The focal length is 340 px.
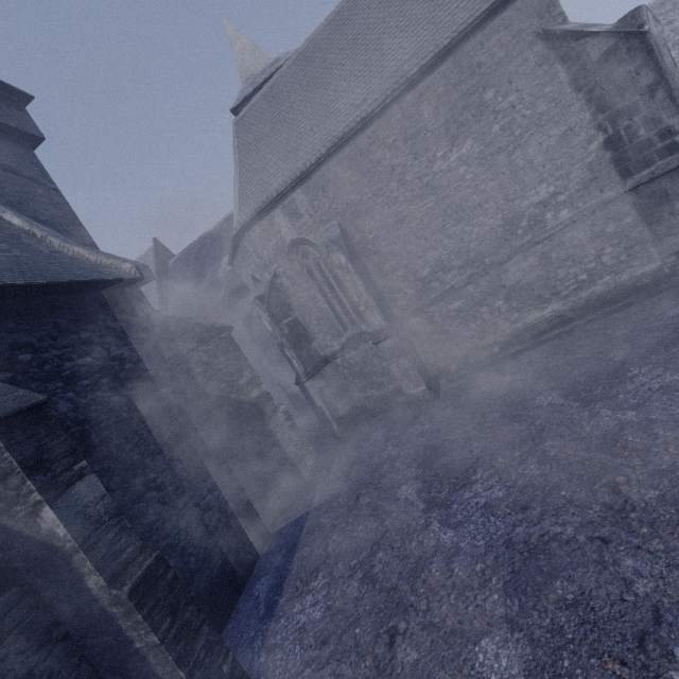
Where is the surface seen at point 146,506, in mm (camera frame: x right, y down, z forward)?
(-3412, 2961, 6016)

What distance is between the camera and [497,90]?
8289mm

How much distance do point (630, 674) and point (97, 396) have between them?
310 inches

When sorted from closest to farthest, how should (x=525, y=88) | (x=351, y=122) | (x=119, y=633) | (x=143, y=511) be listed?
(x=119, y=633)
(x=143, y=511)
(x=525, y=88)
(x=351, y=122)

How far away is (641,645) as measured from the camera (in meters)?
2.87

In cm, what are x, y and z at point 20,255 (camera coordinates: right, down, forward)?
(-669, -177, 712)

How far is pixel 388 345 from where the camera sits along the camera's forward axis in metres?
9.71

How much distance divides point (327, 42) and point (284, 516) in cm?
1469

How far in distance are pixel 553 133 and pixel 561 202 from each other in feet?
5.32

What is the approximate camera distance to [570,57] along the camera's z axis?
24.9ft

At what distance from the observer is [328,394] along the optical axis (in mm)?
11352

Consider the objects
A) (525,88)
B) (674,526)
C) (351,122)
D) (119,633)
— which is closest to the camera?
(674,526)

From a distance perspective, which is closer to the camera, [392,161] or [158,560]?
[158,560]

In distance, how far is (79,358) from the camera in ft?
20.8

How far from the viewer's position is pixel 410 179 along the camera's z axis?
9484 millimetres

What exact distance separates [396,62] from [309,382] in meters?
9.45

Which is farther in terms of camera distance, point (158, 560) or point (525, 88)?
point (525, 88)

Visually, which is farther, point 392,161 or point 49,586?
point 392,161

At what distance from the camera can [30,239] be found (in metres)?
8.12

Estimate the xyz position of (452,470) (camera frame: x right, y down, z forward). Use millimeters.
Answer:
(2144, 2486, 6441)

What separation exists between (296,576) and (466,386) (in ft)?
20.2

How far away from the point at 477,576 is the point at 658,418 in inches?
134

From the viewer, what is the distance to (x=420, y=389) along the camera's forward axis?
9.80 m
